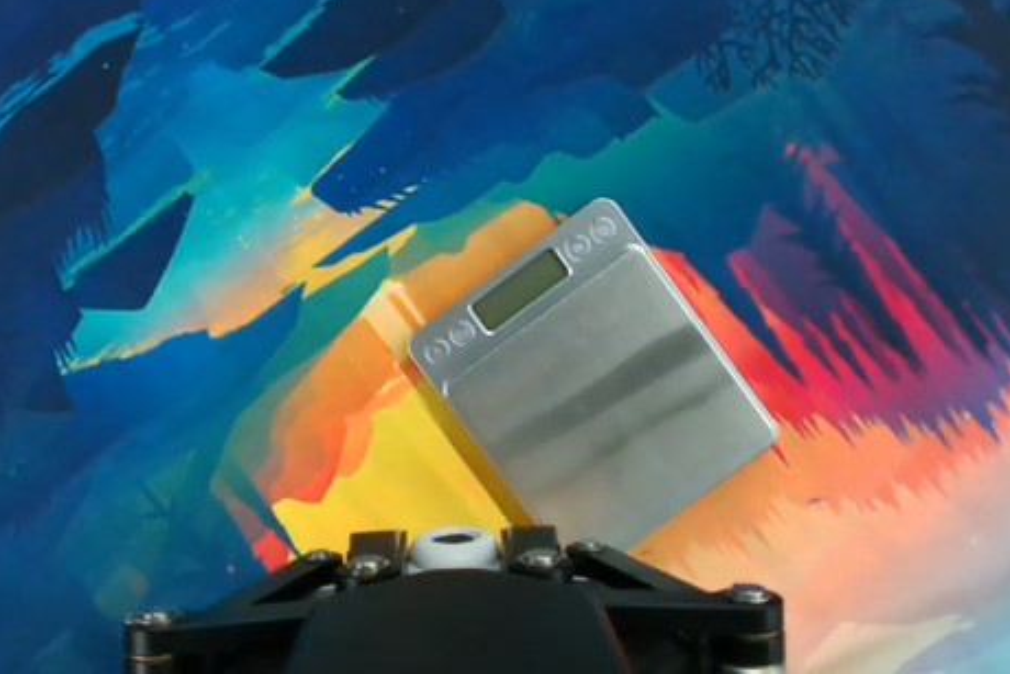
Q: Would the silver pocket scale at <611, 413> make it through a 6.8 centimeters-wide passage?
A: no
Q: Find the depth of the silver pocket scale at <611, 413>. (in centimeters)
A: approximately 41.9 centimeters
